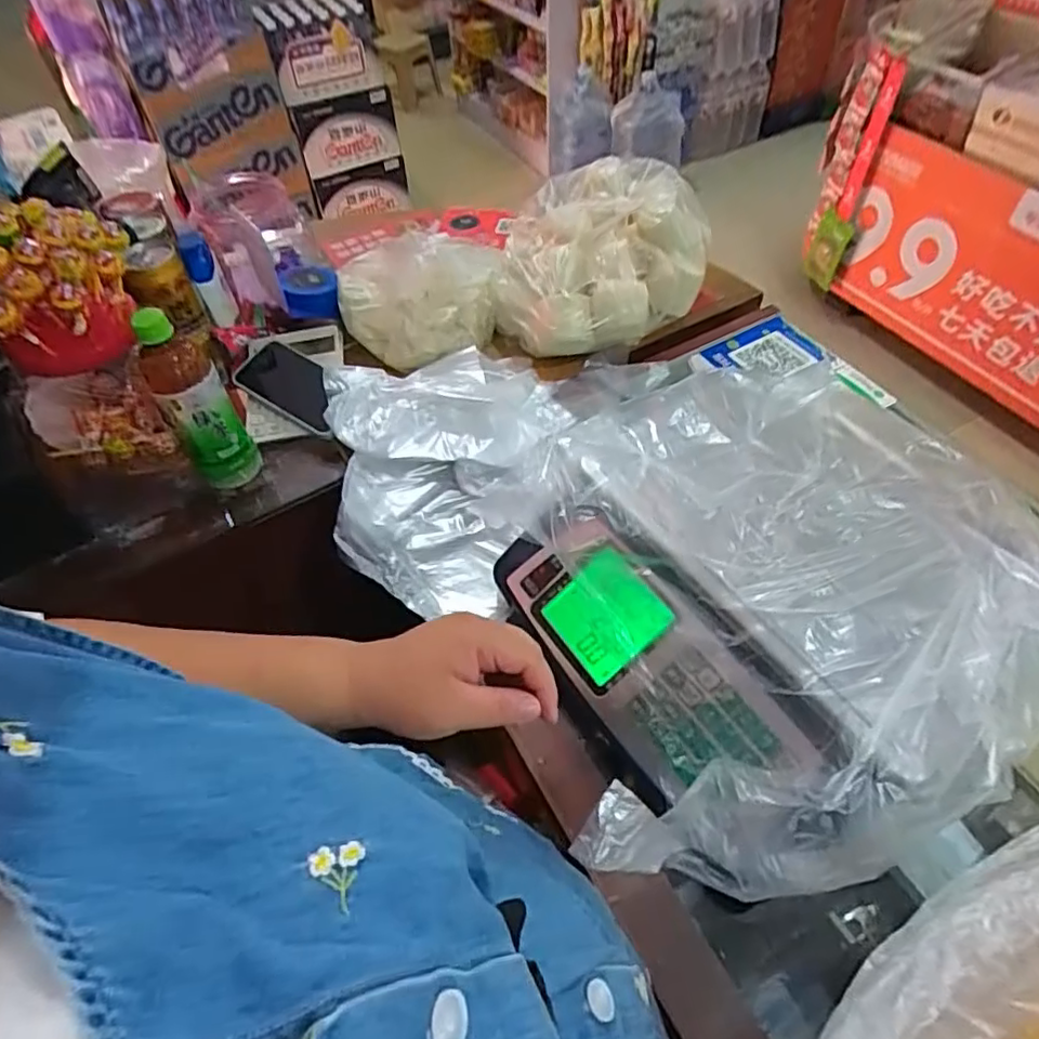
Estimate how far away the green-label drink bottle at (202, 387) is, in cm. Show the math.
Endpoints: (144, 306), (241, 488)
Real size ≈ 21.4 cm
Size in pixels = √((241 - 144)² + (488 - 306)²) = 206 px
Focal length ≈ 650 px
Distance = focal length · real size / size in pixels = 650 · 21.4 / 206 = 67.5 cm
